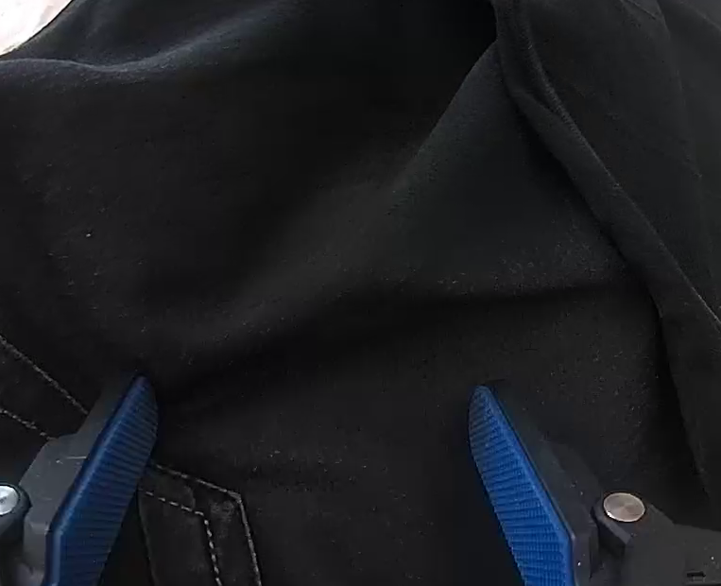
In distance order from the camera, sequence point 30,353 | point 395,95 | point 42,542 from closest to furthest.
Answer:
point 42,542, point 30,353, point 395,95

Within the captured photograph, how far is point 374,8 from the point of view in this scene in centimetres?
16.4

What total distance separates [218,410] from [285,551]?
0.118 ft

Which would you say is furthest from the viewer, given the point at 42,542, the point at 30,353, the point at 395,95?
the point at 395,95

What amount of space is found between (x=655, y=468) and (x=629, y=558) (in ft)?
0.298

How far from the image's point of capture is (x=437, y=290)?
0.136 meters

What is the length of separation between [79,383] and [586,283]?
0.128 m

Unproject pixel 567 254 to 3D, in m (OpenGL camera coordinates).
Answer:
(0.055, 0.009, -0.148)

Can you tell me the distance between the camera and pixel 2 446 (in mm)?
102

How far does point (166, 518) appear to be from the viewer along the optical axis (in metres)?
0.116

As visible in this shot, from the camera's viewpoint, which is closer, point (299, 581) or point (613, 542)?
point (613, 542)

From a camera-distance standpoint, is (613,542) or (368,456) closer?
(613,542)

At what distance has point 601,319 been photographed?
14.8 cm

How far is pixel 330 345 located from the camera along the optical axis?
0.134 meters

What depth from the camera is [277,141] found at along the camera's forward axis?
140mm

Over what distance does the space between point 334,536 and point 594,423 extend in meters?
0.072

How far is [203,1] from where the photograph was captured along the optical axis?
15.0 centimetres

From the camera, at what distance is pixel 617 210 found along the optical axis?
0.145 meters

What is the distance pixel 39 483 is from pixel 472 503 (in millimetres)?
96

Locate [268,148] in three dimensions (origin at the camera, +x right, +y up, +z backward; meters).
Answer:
(-0.022, 0.035, -0.138)

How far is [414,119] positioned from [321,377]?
0.253 feet

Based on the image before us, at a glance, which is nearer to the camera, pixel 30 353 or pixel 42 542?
pixel 42 542

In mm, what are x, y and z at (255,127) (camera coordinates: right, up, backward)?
(-26, 41, -137)
